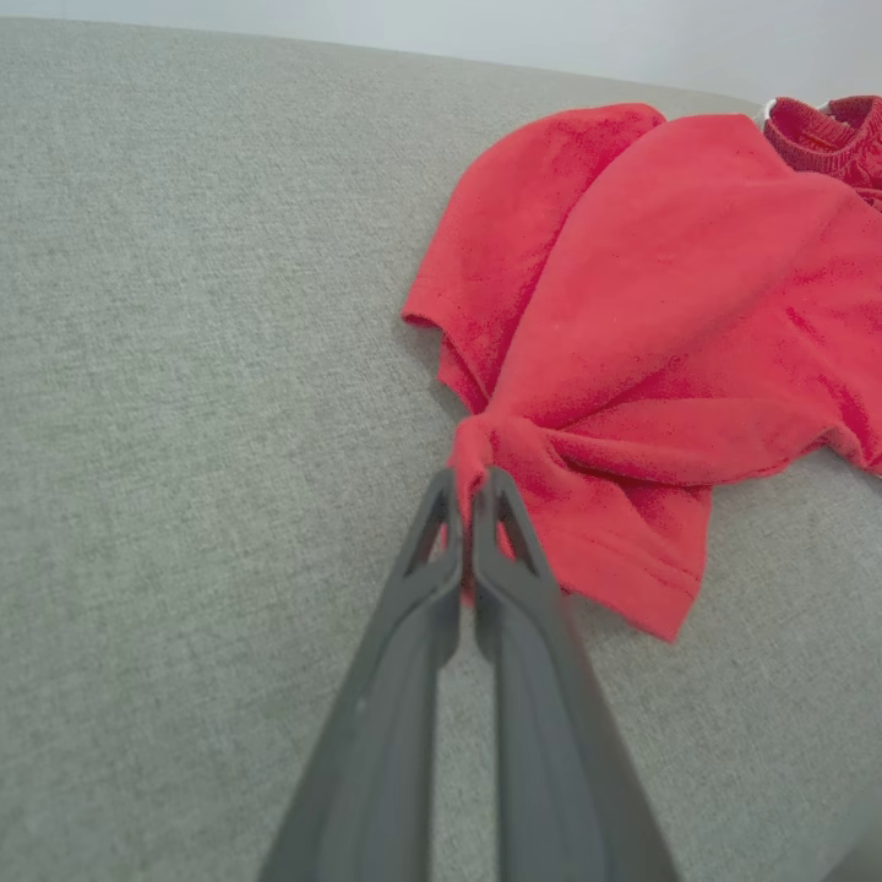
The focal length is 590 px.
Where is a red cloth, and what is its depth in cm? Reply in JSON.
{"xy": [698, 320], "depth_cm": 20.6}
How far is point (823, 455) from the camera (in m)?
0.250
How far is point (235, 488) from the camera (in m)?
0.156
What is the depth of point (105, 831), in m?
0.113
